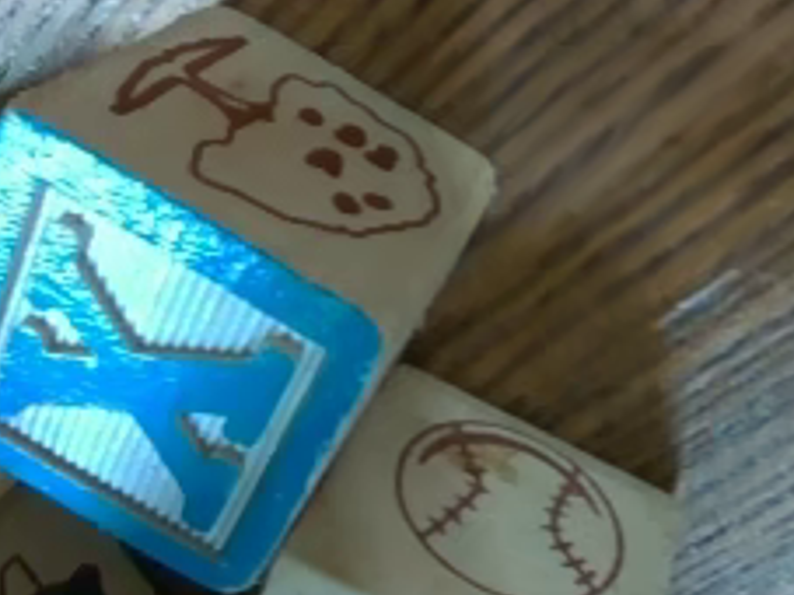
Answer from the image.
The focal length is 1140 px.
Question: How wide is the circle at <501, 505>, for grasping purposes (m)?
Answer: around 0.020 m

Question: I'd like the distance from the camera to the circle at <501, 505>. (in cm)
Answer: around 9.6 cm

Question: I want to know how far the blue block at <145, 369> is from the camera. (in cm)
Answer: around 7.9 cm

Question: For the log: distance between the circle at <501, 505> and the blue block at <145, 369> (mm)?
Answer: around 33 mm

